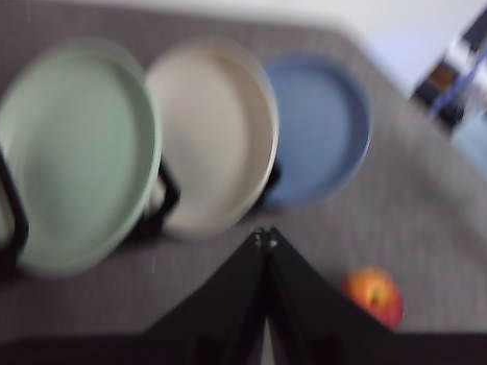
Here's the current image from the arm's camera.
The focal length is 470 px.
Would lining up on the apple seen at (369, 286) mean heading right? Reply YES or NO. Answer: YES
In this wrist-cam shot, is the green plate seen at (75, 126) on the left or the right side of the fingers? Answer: Left
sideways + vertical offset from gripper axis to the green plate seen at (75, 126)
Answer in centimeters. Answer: 17.1 cm left; 6.0 cm down
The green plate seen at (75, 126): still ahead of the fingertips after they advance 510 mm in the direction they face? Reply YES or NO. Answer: NO
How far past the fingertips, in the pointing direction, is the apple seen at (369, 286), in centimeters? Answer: ~31.5 cm
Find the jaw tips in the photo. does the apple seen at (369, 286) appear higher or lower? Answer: Lower
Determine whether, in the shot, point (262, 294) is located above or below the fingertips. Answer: Below
